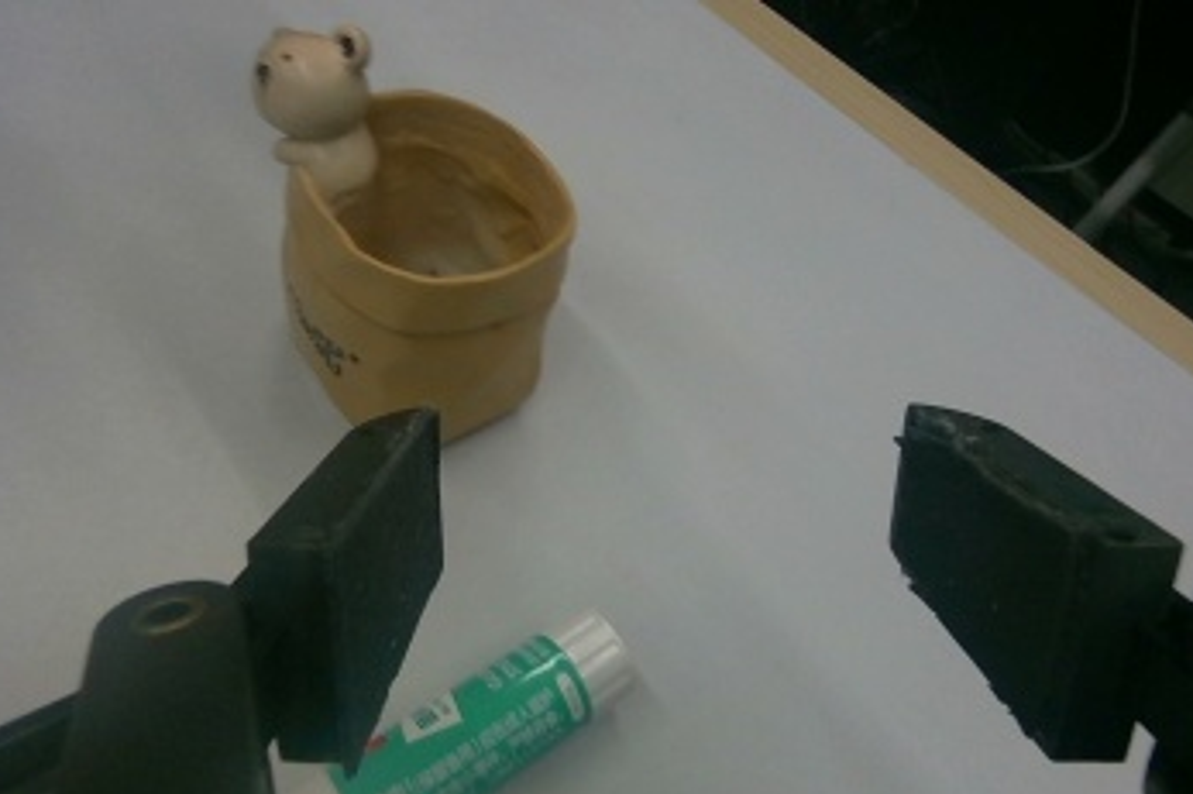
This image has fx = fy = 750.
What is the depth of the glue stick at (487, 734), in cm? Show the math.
Actual size ≈ 2.3 cm
Edge pixels: (457, 686), (514, 776)
Apparent size = √((514 − 457)² + (776 − 686)²) = 107 px
Distance = focal length × actual size / apparent size = 750 × 2.3 / 107 = 16.1 cm
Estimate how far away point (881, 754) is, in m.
0.207
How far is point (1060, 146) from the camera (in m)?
1.517
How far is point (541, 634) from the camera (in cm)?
18.8
